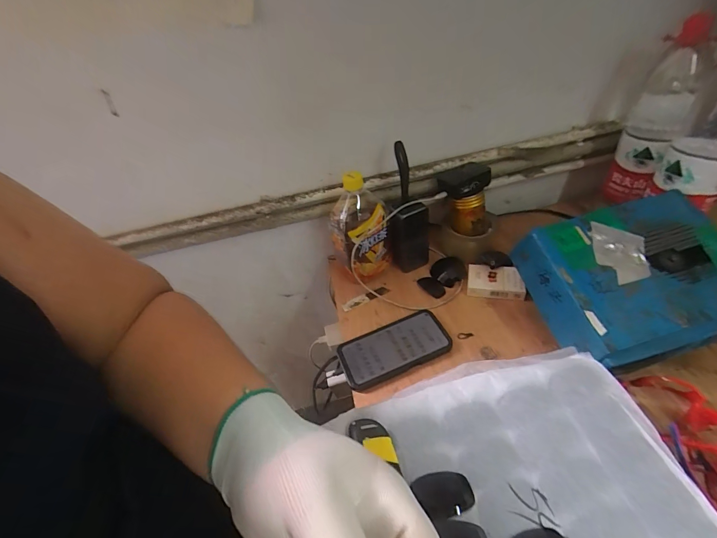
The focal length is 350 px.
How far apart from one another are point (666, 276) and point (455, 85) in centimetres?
36.4

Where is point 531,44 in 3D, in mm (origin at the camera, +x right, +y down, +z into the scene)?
(228, -294, 461)

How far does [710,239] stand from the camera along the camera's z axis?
1.536ft

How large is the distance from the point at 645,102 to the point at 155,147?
794 mm

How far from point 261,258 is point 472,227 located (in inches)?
16.20

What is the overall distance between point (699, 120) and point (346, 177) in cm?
52.2

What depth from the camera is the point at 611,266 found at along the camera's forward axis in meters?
0.449

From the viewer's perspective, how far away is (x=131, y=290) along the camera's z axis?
0.292 m

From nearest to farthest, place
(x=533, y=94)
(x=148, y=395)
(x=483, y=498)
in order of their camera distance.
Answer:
(x=148, y=395) → (x=483, y=498) → (x=533, y=94)

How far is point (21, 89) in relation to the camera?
0.489 m

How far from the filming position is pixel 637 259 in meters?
0.451

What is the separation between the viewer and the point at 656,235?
0.474 metres

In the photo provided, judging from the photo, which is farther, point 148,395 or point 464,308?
point 464,308

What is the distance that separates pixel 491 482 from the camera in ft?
0.987

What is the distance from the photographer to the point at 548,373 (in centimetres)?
35.9

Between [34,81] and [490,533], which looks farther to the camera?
[34,81]

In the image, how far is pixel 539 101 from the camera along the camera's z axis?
601 millimetres

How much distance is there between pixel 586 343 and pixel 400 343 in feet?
0.786

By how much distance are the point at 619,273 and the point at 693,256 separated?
113 mm

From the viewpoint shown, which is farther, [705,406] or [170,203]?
[170,203]

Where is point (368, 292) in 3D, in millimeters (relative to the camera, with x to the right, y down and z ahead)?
(17, 43, 630)

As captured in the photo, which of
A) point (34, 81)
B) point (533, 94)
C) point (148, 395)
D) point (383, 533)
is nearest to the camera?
point (383, 533)

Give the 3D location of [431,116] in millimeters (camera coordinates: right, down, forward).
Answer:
(117, -244, 559)
